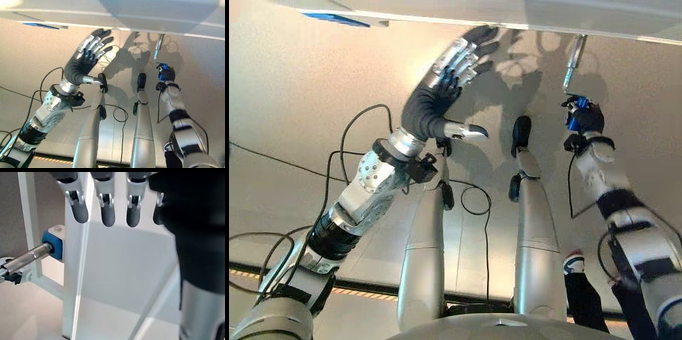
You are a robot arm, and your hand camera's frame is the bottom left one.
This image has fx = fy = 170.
[request] Can you tell how far the surface at (x=14, y=195) is from the camera?
[reply] Close to 63.2 centimetres.
[request] How long would a straight line from the surface at (x=102, y=283) to the surface at (x=79, y=288) be?
[reply] About 5.0 centimetres.
[request] Please determine how far apart the surface at (x=135, y=284) and the surface at (x=14, y=195) are.
[reply] It comes to 57.8 centimetres.
[request] What is the true 3D distance from the surface at (x=159, y=196) to the surface at (x=98, y=175)?
[reply] I'd say 4.7 centimetres.
[request] i need the depth for the surface at (x=102, y=283)
[reply] I'd say 25.9 centimetres.
[request] At what distance from the camera does the surface at (x=98, y=175) appear?
[reply] Looks like 13.9 centimetres.
[request] Which is at a greater distance from the camera, the surface at (x=79, y=288) or the surface at (x=159, y=196)?
[reply] The surface at (x=79, y=288) is the more distant one.
[request] Depth to the surface at (x=151, y=253), please.
[reply] 20.3 centimetres.
